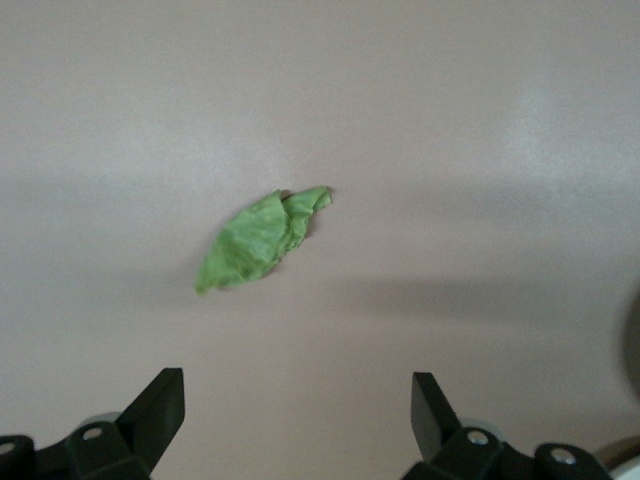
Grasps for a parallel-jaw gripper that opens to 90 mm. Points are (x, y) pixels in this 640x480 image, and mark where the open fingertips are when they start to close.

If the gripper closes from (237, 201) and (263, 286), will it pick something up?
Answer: Yes

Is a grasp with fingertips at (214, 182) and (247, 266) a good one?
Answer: No

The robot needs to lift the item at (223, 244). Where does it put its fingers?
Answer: [[243, 197], [273, 283]]

